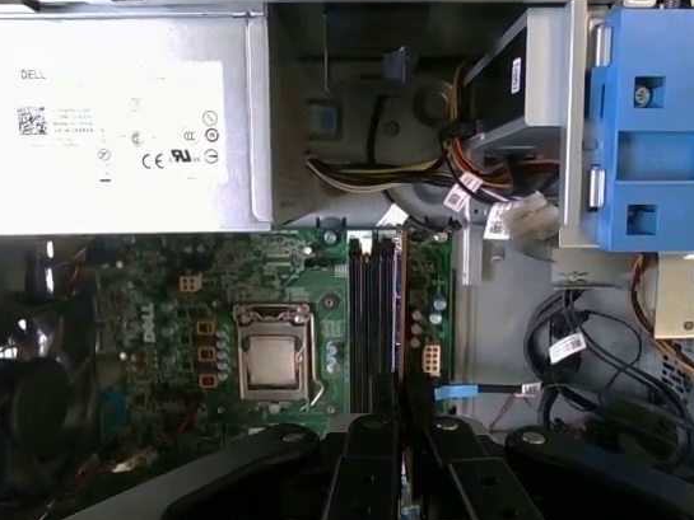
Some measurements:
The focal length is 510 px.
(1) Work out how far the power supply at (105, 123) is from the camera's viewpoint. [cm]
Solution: 18.2
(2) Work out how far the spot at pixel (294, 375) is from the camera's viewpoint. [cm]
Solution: 33.8
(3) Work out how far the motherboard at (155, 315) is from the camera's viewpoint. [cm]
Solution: 34.0
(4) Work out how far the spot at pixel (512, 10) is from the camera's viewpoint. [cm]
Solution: 17.7
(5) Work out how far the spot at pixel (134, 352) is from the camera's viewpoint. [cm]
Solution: 34.5
